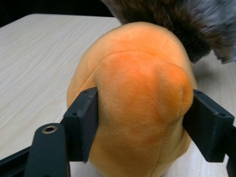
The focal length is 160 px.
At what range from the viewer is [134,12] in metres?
0.13

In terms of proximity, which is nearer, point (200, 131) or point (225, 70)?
point (200, 131)

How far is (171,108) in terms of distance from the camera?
0.247ft

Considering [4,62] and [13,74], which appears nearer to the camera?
[13,74]

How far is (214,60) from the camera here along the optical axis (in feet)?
0.89

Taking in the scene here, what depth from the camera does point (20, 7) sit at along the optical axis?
119.4 centimetres

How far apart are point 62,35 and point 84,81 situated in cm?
34.8

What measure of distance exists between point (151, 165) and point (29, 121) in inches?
7.18

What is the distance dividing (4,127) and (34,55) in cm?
17.9

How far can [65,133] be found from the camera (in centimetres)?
6.8

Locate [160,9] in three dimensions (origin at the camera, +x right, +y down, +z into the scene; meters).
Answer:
(0.032, -0.060, 0.120)

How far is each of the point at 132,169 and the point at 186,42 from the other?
0.350 feet

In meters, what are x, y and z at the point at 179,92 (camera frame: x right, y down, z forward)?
(0.029, 0.002, 0.073)

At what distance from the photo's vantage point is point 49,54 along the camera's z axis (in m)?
0.34

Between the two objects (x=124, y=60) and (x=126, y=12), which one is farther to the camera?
(x=126, y=12)

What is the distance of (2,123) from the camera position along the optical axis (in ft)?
0.70

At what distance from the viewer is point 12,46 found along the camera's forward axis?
385mm
